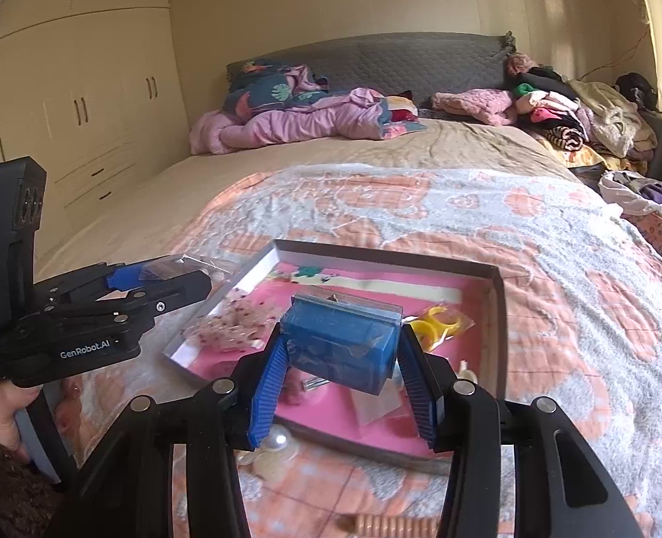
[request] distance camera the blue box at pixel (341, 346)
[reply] 94 millimetres.
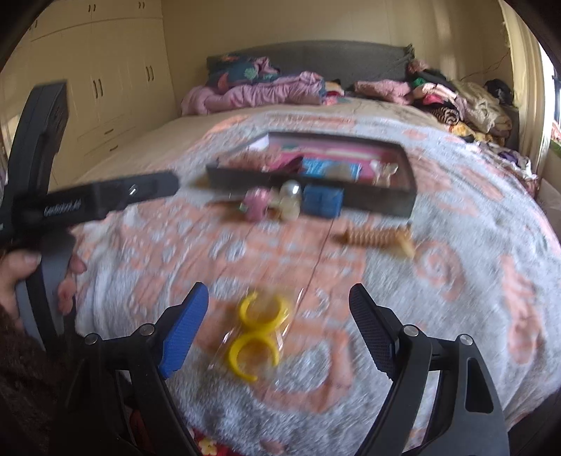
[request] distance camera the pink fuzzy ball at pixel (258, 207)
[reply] 235 millimetres.
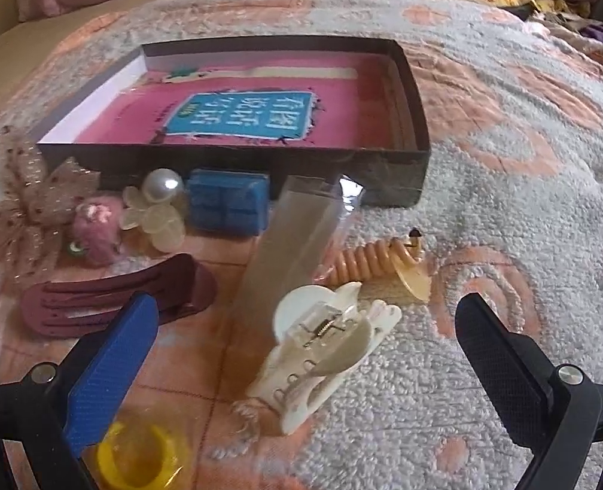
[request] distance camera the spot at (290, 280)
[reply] 157 millimetres.
